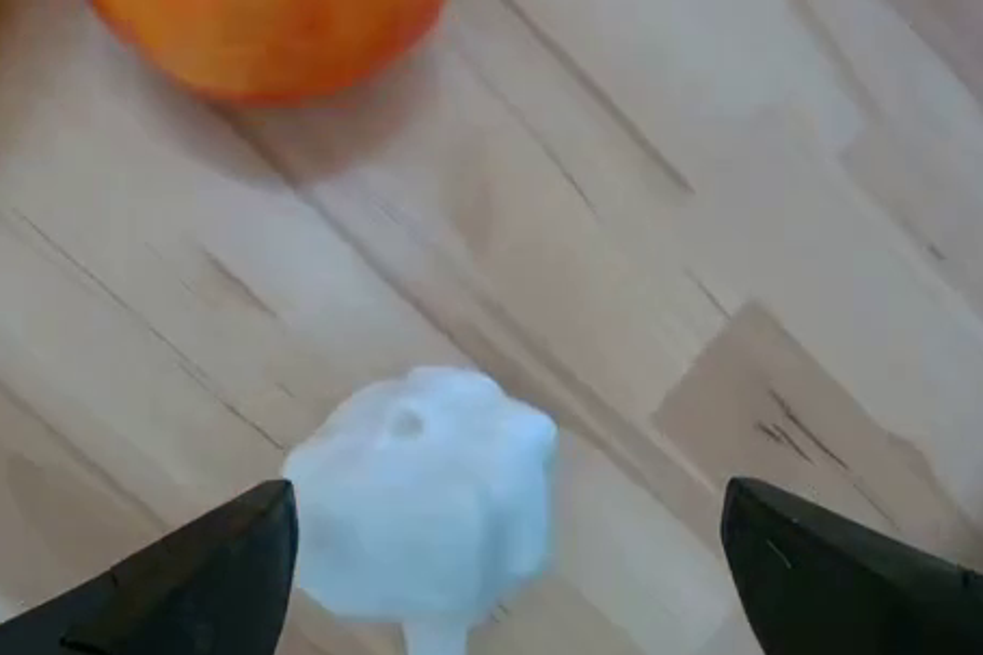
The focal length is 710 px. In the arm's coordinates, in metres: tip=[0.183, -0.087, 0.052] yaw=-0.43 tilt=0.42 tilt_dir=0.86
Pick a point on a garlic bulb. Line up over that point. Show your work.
Garlic bulb: pixel (422, 515)
Going straight down, the gripper lands at: (485, 497)
Gap right in the picture: about -0.013 m
Gap up in the picture: about -0.004 m
Picture right, in the arm's axes = (cos(yaw), sin(yaw)) = (cos(-0.43), sin(-0.43)) = (0.909, -0.417)
Picture up, in the arm's axes = (-sin(yaw), cos(yaw)) = (0.417, 0.909)
Move = gap right * picture right + gap up * picture up = -0.013 * (0.909, -0.417) + (-0.004) * (0.417, 0.909) = (-0.013, 0.002) m
New position = tip + move = (0.183, -0.087) + (-0.013, 0.002) = (0.170, -0.085) m
Distance to move = sqrt((-0.013)^2 + 0.002^2) = 0.013 m
Lined up already (within 0.02 m)? 0.013 < 0.02, so yes
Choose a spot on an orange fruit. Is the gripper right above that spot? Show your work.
Orange fruit: pixel (266, 39)
Going straight down, the gripper lands at: (485, 497)
Gap right in the picture: about -0.041 m
Gap up in the picture: about 0.081 m
Picture right, in the arm's axes = (cos(yaw), sin(yaw)) = (cos(-0.43), sin(-0.43)) = (0.909, -0.417)
Picture up, in the arm's axes = (-sin(yaw), cos(yaw)) = (0.417, 0.909)
Move = gap right * picture right + gap up * picture up = -0.041 * (0.909, -0.417) + 0.081 * (0.417, 0.909) = (-0.003, 0.091) m
New position = tip + move = (0.183, -0.087) + (-0.003, 0.091) = (0.180, 0.004) m
Distance to move = sqrt((-0.003)^2 + 0.091^2) = 0.091 m
Lined up (within 0.02 m)? 0.091 >= 0.02, so no
